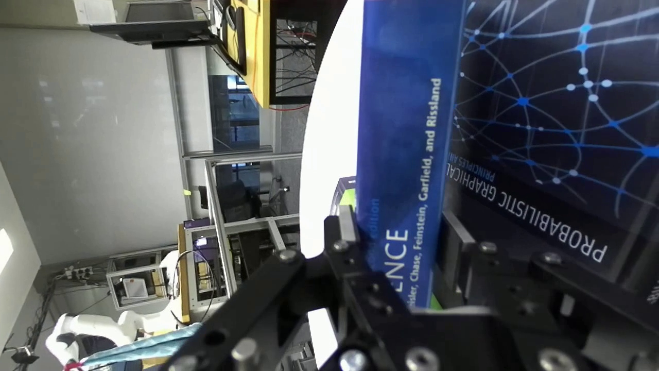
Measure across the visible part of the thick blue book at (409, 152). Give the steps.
Actual size ≈ 3.4 cm
Endpoints: (357, 150), (447, 154)
Size in the image = √((447 - 357)² + (154 - 150)²) = 90 px
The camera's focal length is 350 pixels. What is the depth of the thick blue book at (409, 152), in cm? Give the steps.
Depth = focal length · actual size / size in the image = 350 · 3.4 / 90 = 13.2 cm
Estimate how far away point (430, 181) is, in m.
0.136
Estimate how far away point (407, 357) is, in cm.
7.2
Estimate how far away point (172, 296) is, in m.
2.365
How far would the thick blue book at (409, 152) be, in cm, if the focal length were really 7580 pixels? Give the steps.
Depth = focal length · actual size / size in the image = 7580 · 3.4 / 90 = 286.4 cm
